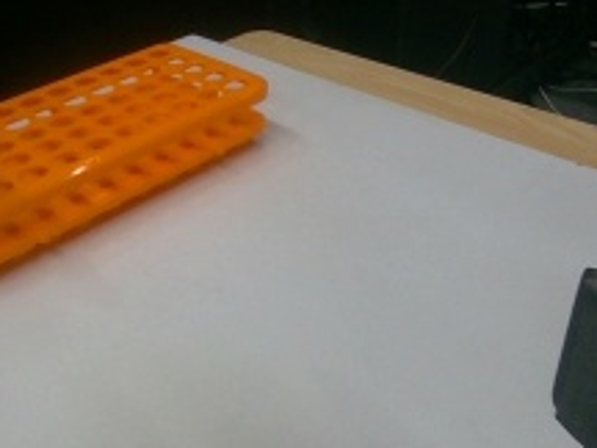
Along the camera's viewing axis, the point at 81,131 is 14.6 in out.
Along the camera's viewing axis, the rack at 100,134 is 14.3 in out.
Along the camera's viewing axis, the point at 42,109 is 15.5 in out.
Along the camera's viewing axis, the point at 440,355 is 11.3 in out.
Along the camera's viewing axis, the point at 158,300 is 12.4 in out.
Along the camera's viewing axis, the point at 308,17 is 64.6 in out.
